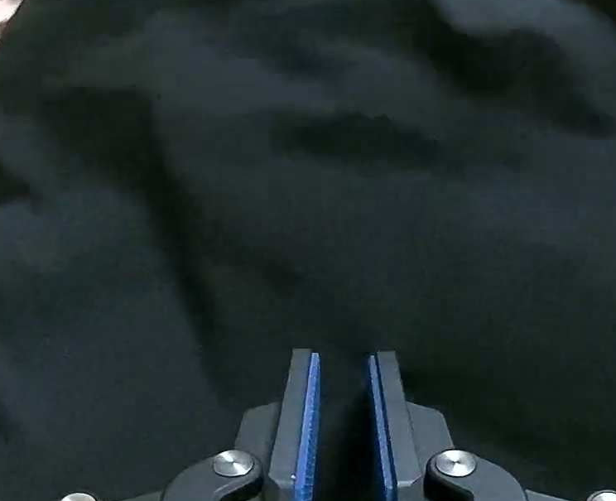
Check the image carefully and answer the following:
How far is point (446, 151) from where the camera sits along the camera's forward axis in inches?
6.07

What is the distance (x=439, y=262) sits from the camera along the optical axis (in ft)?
0.469

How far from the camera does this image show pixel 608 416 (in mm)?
119

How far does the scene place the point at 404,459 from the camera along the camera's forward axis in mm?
80

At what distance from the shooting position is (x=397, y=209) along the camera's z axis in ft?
0.491

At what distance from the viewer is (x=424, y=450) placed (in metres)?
0.087
